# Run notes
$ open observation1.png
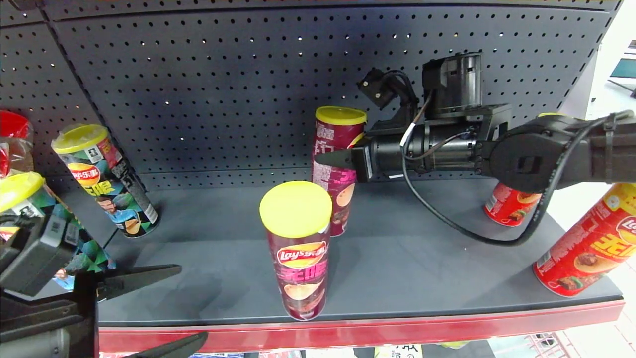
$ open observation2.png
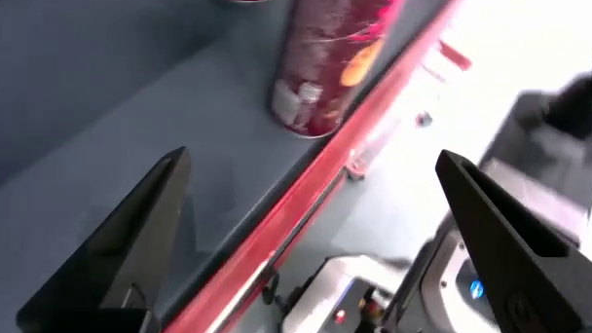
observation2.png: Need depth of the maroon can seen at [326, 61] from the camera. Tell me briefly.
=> 204 millimetres from the camera.
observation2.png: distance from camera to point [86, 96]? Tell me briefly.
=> Roughly 250 millimetres from the viewpoint.
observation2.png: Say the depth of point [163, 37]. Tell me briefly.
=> 293 millimetres, roughly.
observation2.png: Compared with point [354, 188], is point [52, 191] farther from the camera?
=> no
